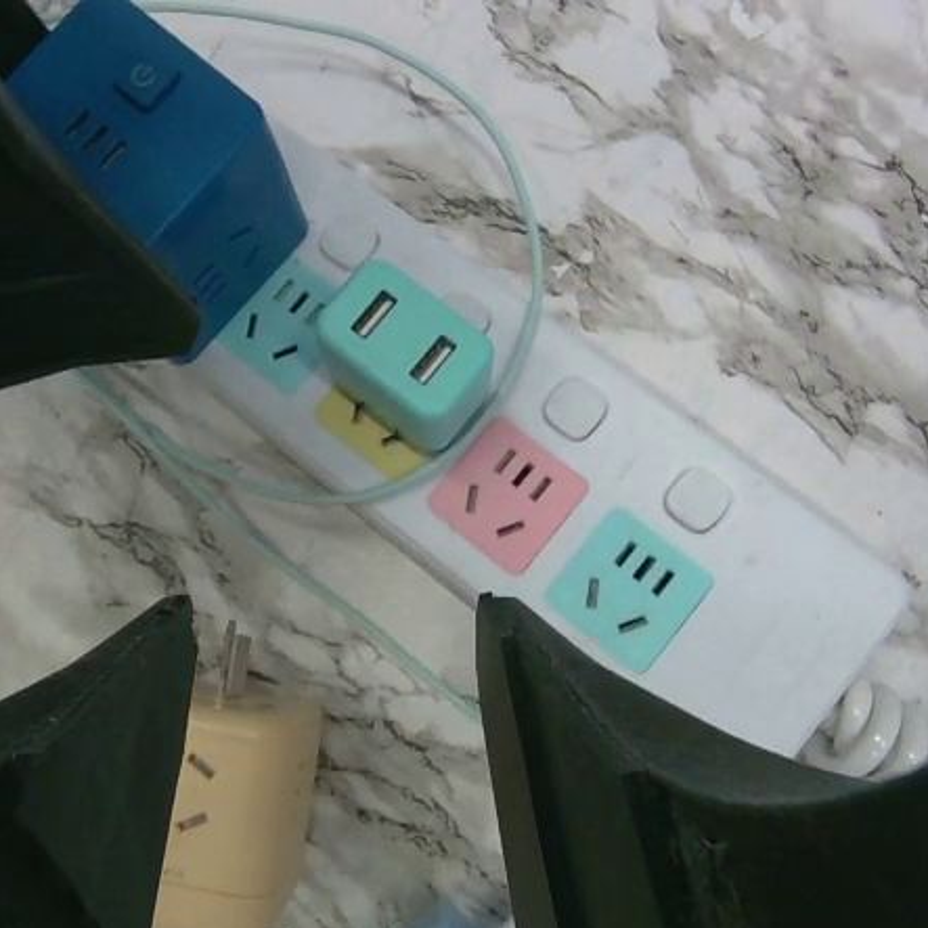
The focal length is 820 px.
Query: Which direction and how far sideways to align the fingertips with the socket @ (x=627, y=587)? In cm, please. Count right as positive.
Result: 7.5
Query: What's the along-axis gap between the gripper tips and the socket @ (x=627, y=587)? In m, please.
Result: 0.045
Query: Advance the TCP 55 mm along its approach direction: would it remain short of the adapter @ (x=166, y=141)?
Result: Yes
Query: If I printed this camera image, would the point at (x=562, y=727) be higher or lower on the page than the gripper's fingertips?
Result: Lower
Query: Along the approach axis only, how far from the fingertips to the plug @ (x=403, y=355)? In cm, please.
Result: 6.9
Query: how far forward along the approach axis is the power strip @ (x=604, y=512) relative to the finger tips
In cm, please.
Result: 6.4
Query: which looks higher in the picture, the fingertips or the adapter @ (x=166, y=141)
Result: The adapter @ (x=166, y=141)
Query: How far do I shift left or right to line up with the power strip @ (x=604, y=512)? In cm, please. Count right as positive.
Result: 7.0
